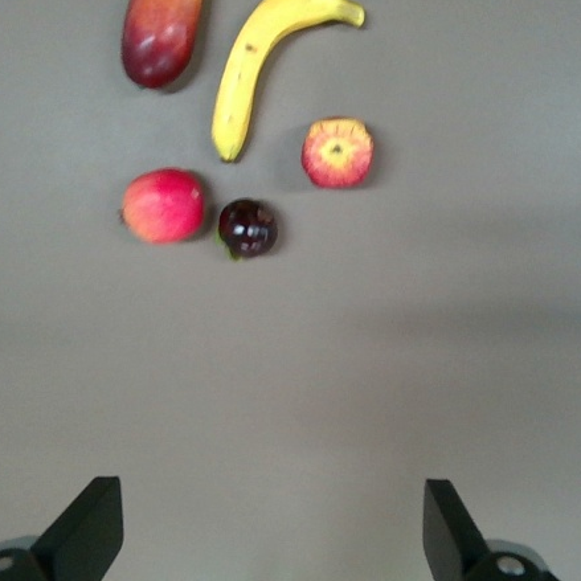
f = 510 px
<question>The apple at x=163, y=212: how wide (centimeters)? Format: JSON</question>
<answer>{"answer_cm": 8.0}</answer>
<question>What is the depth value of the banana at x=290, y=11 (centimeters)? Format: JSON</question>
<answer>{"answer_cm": 46.7}</answer>
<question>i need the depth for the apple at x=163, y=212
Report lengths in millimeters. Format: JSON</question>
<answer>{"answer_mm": 495}</answer>
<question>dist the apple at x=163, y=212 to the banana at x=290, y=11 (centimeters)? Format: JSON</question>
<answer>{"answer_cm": 22.0}</answer>
